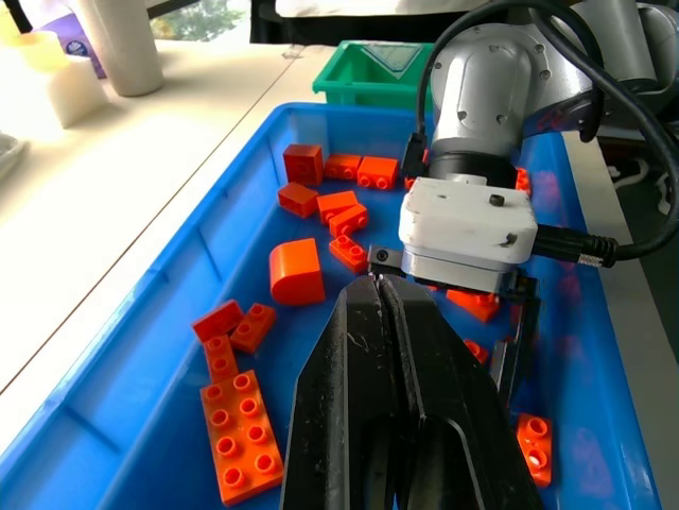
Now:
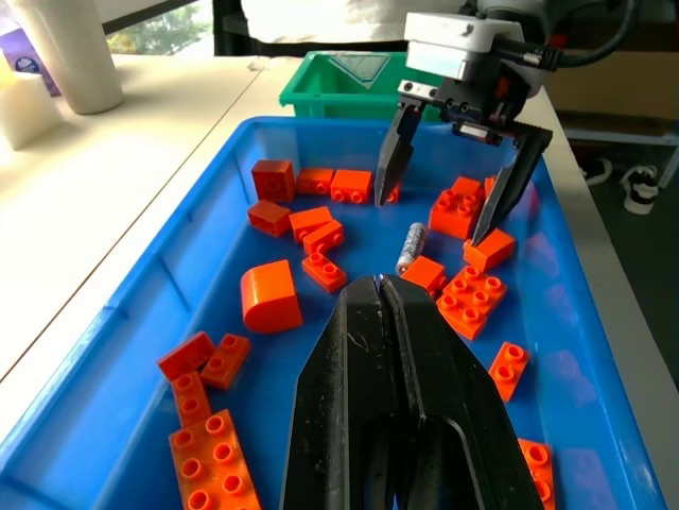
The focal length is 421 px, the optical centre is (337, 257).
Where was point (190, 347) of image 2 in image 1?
[221, 313]
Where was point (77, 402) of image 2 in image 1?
[124, 351]
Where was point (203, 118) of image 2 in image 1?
[238, 102]
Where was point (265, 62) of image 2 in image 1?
[299, 50]
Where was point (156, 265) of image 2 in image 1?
[194, 235]
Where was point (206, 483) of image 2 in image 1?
[232, 432]
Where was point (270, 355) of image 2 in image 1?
[293, 325]
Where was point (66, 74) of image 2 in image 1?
[112, 58]
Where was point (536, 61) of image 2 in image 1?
moved
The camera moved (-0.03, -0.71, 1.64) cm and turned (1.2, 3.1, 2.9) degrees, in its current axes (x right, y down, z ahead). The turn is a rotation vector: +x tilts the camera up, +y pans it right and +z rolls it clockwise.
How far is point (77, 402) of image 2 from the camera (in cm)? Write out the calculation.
Same point in image 1: (124, 351)
Lens distortion: small
Corrected for the turn = (124, 351) rotated by (-1.2, -3.1, -2.9) degrees = (99, 375)
Disparity in y = 375 - 402 = -27 px
Pixels from centre = 375 - 257 = 118 px
Depth = (focal length × move down - pixels from centre × move ahead) / disparity = (421 × (-0.71) - 118 × 1.64) / (-27) = (-298.91 - 193.52) / (-27) = -492.43 / (-27) = 18.2 cm
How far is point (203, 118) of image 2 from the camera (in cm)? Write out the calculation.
Same point in image 1: (238, 102)
Lens distortion: small
Corrected for the turn = (238, 102) rotated by (-1.2, -3.1, -2.9) degrees = (207, 116)
Disparity in x = 207 - 203 = 4 px, too small to triangulate
Depth by eye ≈ 51.3 cm
